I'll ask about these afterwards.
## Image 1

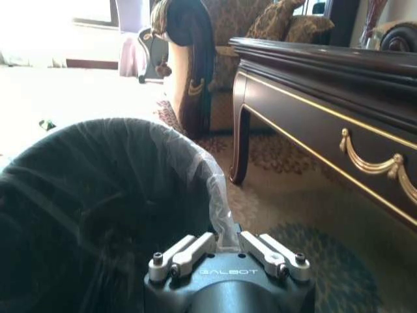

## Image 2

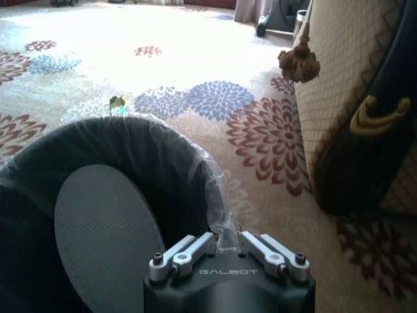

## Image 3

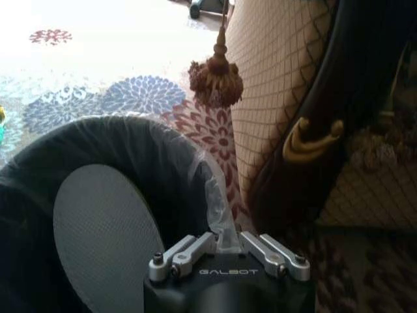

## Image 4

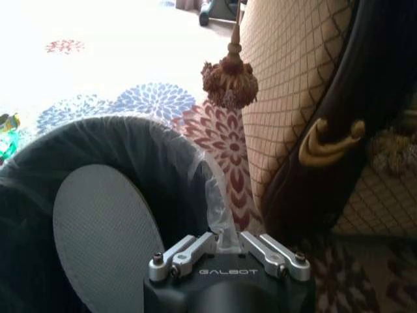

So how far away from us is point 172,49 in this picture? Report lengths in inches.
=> 54.6 inches
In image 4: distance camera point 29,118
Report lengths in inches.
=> 32.1 inches
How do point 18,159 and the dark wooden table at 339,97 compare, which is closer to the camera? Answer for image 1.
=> point 18,159
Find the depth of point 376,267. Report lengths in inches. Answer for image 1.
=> 28.0 inches
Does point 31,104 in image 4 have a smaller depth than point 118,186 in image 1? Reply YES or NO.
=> NO
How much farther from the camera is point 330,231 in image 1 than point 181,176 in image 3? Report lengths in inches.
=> 24.5 inches
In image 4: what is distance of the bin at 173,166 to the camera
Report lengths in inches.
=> 8.5 inches
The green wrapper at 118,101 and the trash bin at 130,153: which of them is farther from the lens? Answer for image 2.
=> the green wrapper
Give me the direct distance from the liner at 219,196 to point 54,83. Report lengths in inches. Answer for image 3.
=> 42.5 inches
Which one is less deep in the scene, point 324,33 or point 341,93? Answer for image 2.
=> point 341,93
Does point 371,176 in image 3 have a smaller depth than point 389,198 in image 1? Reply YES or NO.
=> NO
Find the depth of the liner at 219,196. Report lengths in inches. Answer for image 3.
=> 6.8 inches
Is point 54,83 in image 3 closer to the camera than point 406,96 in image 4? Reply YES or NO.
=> NO
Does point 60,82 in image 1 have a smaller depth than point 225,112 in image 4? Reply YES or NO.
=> NO
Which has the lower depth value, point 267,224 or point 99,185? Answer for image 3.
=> point 99,185
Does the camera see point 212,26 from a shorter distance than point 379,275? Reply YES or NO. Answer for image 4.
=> NO
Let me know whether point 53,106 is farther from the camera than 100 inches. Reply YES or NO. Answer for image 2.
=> NO
